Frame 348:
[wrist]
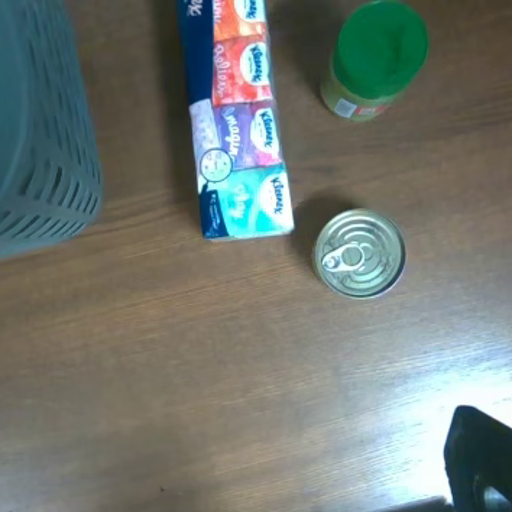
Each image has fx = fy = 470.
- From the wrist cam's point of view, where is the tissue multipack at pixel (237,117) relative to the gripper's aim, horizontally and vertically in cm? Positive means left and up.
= -2, +2
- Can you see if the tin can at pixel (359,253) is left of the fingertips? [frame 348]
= no
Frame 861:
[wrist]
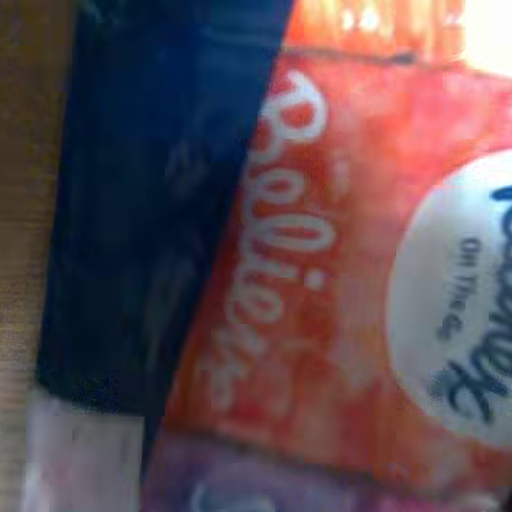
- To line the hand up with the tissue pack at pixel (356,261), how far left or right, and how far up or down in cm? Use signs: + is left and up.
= -2, +5
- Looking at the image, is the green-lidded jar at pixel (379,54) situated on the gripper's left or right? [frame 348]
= right
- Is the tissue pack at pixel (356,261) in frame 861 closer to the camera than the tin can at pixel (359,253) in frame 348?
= yes
